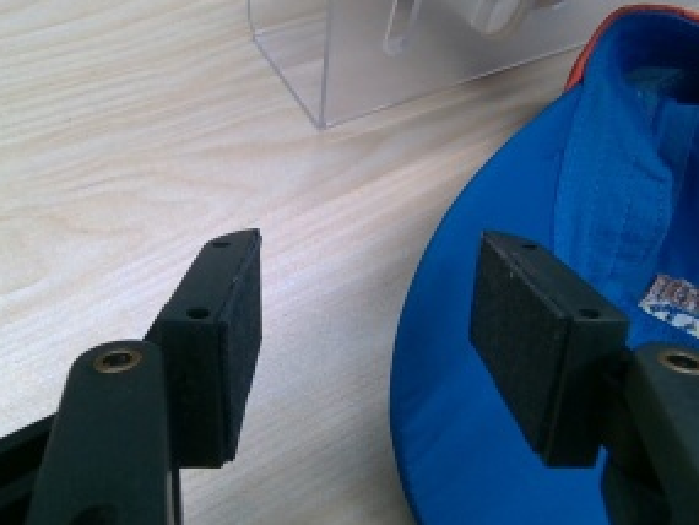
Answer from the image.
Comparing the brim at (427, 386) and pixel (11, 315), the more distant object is pixel (11, 315).
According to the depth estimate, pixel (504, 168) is 139 mm from the camera.
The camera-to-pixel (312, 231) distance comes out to 180 mm.
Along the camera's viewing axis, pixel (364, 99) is 201 mm out.
